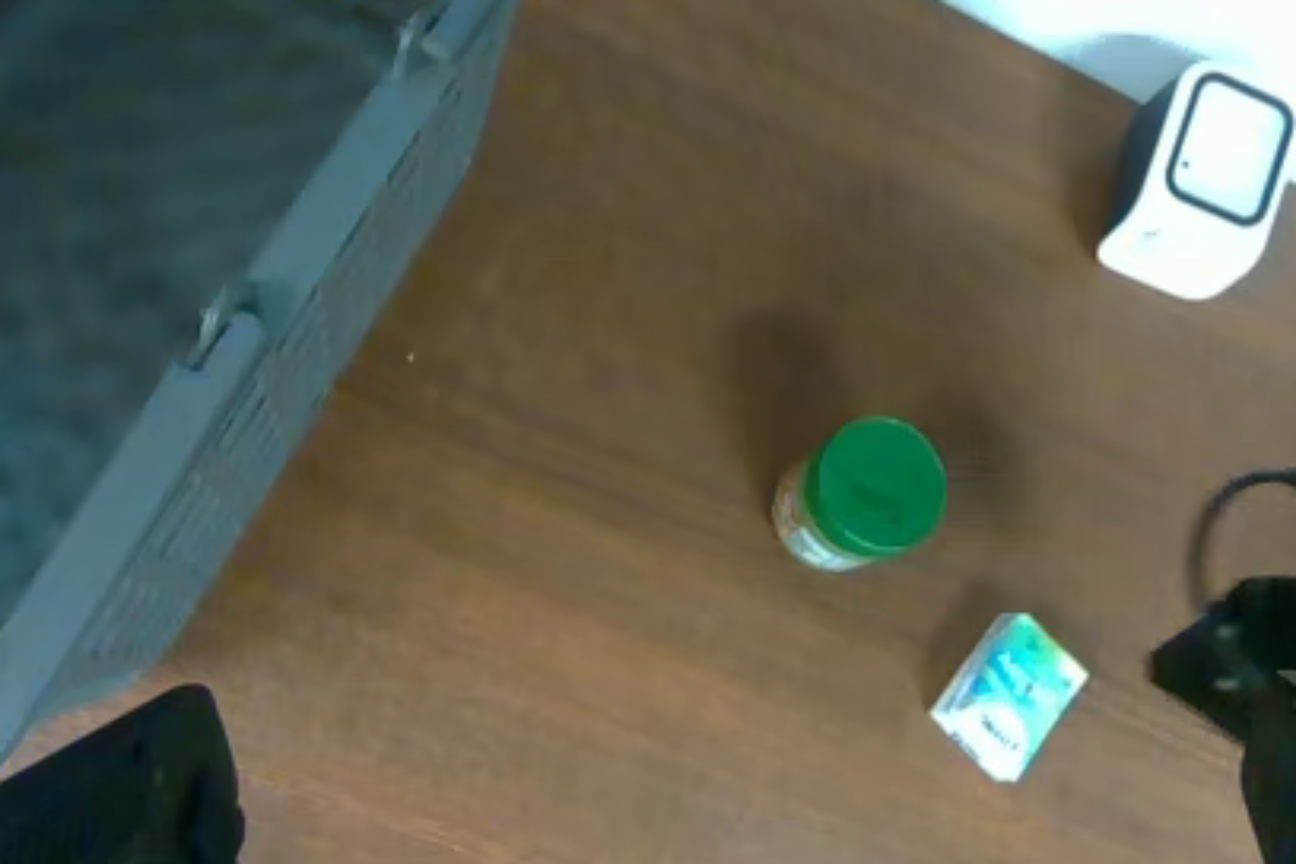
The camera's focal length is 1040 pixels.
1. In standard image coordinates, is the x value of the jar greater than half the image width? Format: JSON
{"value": "yes"}
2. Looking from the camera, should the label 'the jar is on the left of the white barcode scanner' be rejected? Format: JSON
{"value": "no"}
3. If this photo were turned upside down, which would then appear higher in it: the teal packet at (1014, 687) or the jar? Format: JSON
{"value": "the teal packet"}
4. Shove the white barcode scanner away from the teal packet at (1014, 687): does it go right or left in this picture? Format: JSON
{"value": "right"}
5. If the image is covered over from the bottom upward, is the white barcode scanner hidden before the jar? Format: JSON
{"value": "no"}
